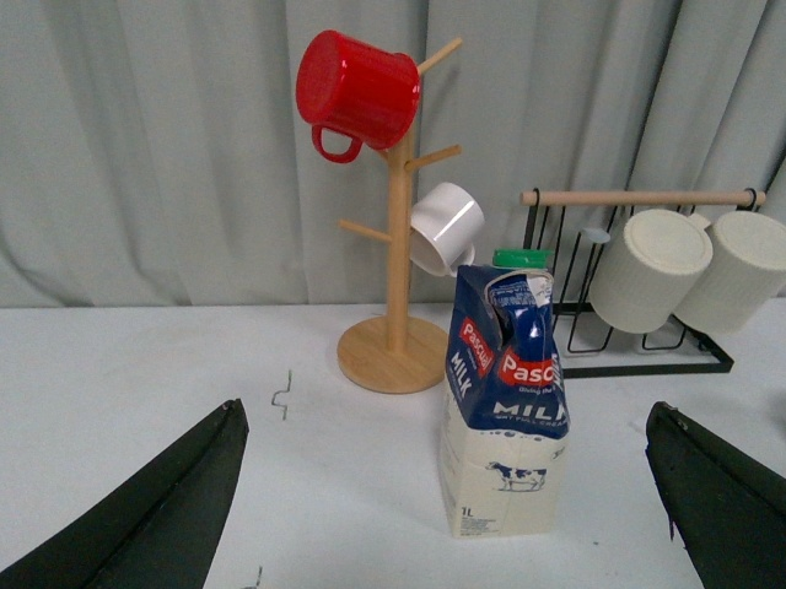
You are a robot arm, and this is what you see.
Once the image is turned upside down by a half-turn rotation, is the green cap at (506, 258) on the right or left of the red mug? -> left
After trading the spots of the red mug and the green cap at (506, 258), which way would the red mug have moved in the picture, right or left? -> right
